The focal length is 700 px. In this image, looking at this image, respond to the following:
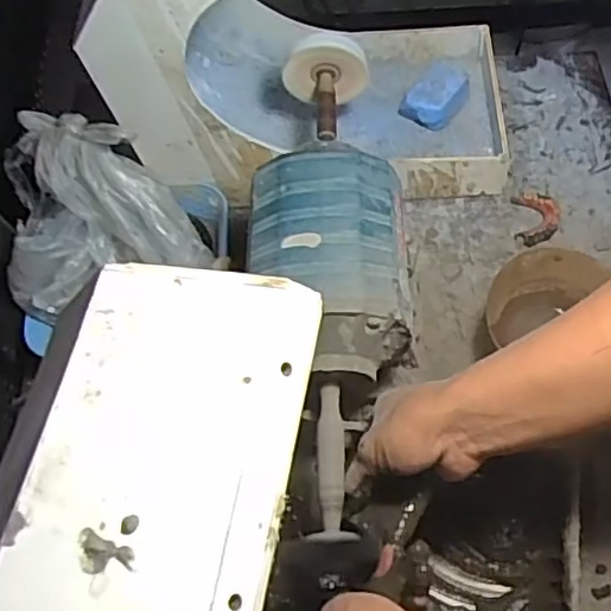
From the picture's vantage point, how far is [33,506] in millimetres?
331

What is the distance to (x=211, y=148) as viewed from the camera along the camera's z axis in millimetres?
675

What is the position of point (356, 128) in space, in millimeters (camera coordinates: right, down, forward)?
(56, -196, 765)

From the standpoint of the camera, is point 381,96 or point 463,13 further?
point 463,13

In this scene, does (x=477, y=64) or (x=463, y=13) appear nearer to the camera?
(x=477, y=64)

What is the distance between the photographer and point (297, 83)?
68.2cm

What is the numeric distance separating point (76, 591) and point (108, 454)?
54 mm

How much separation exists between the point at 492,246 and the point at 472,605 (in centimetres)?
33.4

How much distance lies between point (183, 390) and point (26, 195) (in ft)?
1.420

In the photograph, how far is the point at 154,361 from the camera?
351 millimetres

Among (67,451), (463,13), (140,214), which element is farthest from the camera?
(463,13)

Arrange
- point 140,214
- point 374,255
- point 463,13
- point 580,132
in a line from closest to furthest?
point 374,255 < point 140,214 < point 580,132 < point 463,13

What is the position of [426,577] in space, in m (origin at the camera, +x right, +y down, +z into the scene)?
(0.082, 0.179, 0.479)

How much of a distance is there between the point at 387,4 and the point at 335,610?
5.620ft

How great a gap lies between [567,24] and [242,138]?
1248 mm

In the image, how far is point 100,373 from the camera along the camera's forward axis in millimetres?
350

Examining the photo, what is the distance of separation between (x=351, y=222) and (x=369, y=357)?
0.103 m

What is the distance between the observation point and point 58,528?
325 millimetres

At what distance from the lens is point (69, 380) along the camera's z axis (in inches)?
13.85

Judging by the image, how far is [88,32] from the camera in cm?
53.9

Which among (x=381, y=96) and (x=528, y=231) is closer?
(x=528, y=231)

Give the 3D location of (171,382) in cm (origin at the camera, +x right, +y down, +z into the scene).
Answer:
(-6.1, 3.5, 34.5)

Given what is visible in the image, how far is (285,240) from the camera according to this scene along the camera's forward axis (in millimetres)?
533
